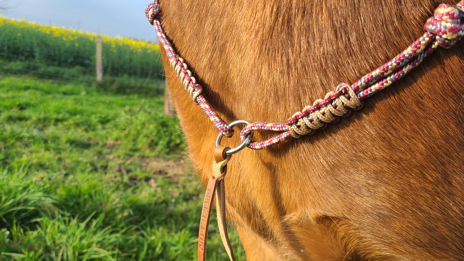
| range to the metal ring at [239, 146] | 458 millimetres |
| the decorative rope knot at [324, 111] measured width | 25 millimetres |
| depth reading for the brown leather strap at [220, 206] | 499 millimetres |
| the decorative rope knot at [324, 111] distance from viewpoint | 412 millimetres |
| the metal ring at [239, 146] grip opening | 40 millimetres |
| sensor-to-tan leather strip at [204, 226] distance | 515 millimetres |
